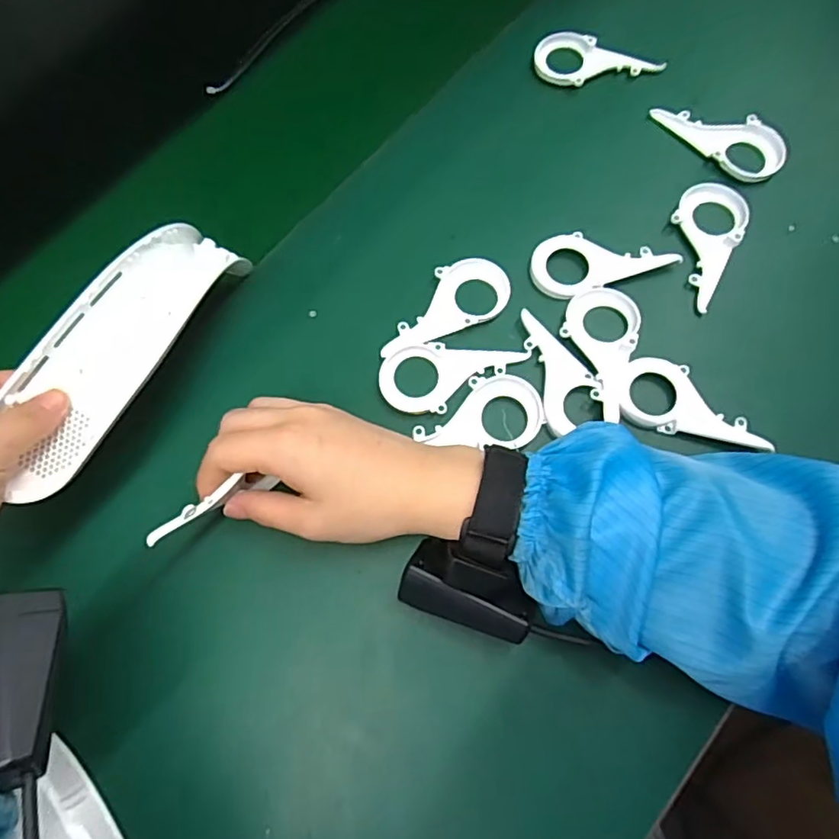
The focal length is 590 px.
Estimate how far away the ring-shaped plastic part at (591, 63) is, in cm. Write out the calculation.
Edge pixels: (532, 63), (666, 63)
Actual size ≈ 10.1 cm
Apparent size = 666 - 532 = 134 px
Distance from the camera = focal length × actual size / apparent size = 590 × 10.1 / 134 = 44.5 cm
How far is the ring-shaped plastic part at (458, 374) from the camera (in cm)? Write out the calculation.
Edge pixels: (383, 359), (526, 359)
Actual size ≈ 8.9 cm
Apparent size = 526 - 383 = 143 px
Distance from the camera = focal length × actual size / apparent size = 590 × 8.9 / 143 = 36.7 cm
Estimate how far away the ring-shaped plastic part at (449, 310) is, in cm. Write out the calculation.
Edge pixels: (381, 348), (508, 301)
Actual size ≈ 8.8 cm
Apparent size = √((508 - 381)² + (348 - 301)²) = 135 px
Distance from the camera = focal length × actual size / apparent size = 590 × 8.8 / 135 = 38.5 cm
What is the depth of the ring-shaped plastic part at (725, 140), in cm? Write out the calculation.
Edge pixels: (656, 108), (759, 182)
Actual size ≈ 8.9 cm
Apparent size = √((759 - 656)² + (182 - 108)²) = 127 px
Distance from the camera = focal length × actual size / apparent size = 590 × 8.9 / 127 = 41.3 cm
